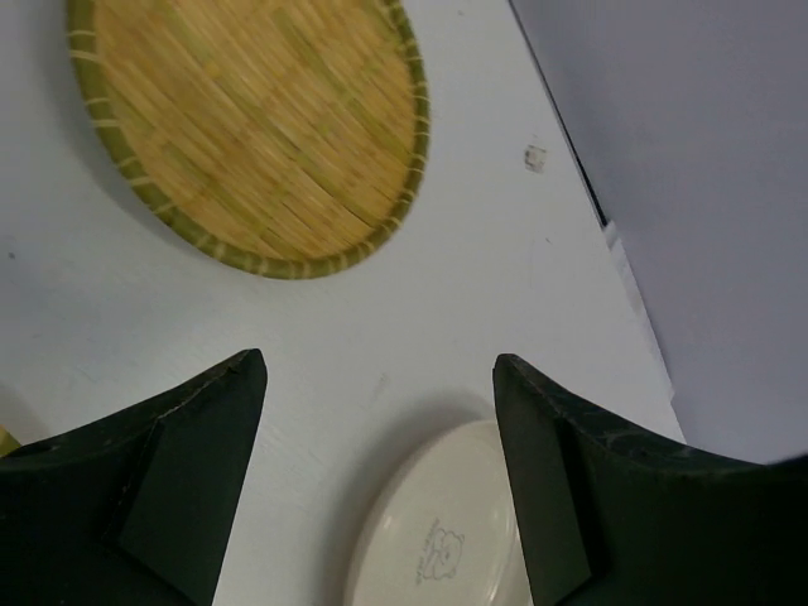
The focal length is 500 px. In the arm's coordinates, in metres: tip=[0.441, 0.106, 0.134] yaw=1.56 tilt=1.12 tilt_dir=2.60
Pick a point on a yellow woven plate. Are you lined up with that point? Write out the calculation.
Yellow woven plate: pixel (265, 123)
Going straight down, the gripper lands at: (213, 344)
Offset right in the image ≈ 0.018 m
Offset up in the image ≈ 0.102 m
Image right, in the arm's axes = (cos(yaw), sin(yaw)) = (cos(1.56), sin(1.56)) = (0.011, 1.000)
Image up, in the arm's axes = (-sin(yaw), cos(yaw)) = (-1.000, 0.011)
Move = offset right × image right + offset up × image up = 0.018 × (0.011, 1.000) + 0.102 × (-1.000, 0.011) = (-0.102, 0.019) m
Target = tip + move = (0.441, 0.106) + (-0.102, 0.019) = (0.339, 0.125) m
Distance to move = √((-0.102)² + 0.019²) = 0.104 m
Lined up (within 0.02 m)? 0.104 ≥ 0.02, so no
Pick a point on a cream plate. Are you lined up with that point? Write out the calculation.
Cream plate: pixel (438, 542)
Going straight down, the gripper lands at: (213, 344)
Offset right in the image ≈ 0.160 m
Offset up in the image ≈ -0.143 m
Image right, in the arm's axes = (cos(yaw), sin(yaw)) = (cos(1.56), sin(1.56)) = (0.011, 1.000)
Image up, in the arm's axes = (-sin(yaw), cos(yaw)) = (-1.000, 0.011)
Move = offset right × image right + offset up × image up = 0.160 × (0.011, 1.000) + (-0.143) × (-1.000, 0.011) = (0.145, 0.158) m
Target = tip + move = (0.441, 0.106) + (0.145, 0.158) = (0.586, 0.264) m
Distance to move = √(0.145² + 0.158²) = 0.214 m
Lined up (within 0.02 m)? 0.214 ≥ 0.02, so no
